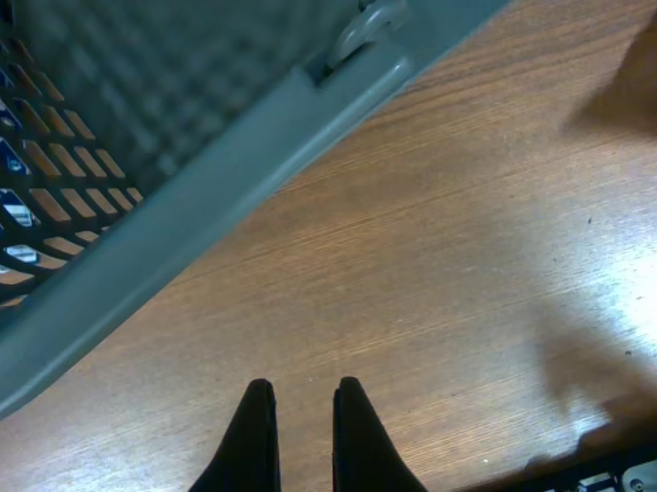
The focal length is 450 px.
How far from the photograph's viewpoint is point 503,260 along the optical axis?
1.198 feet

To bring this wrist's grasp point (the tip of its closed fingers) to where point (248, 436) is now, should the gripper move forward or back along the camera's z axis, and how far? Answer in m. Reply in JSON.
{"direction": "back", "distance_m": 0.026}

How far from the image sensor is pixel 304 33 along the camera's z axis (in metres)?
0.333

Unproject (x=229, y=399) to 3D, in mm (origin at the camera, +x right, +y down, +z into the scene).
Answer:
(-85, 132, 380)

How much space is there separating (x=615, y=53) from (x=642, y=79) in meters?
0.030

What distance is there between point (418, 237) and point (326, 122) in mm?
280

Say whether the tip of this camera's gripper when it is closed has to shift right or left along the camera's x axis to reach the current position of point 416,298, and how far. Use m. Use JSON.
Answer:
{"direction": "right", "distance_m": 0.074}

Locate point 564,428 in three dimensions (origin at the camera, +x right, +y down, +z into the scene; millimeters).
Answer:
(199, 155, 372)

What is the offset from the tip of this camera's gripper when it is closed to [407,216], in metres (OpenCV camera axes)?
(0.065, -0.058, 0.270)

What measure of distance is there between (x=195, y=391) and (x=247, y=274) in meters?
0.112

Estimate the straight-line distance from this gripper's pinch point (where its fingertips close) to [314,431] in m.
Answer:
0.310

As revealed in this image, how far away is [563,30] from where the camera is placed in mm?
352

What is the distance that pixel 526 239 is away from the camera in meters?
0.363

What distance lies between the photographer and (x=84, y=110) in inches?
13.32

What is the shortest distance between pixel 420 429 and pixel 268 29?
345 millimetres

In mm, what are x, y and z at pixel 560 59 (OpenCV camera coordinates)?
(186, -150, 354)

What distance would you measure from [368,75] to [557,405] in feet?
1.224

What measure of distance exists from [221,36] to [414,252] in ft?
0.739

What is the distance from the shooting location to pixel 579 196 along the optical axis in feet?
1.180

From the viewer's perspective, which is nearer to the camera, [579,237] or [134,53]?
[134,53]

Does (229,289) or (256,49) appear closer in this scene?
(256,49)

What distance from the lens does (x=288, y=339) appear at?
0.375 meters

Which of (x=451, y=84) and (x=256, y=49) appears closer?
(x=256, y=49)

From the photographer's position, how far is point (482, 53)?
35.5cm

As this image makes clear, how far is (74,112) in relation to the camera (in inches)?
13.06
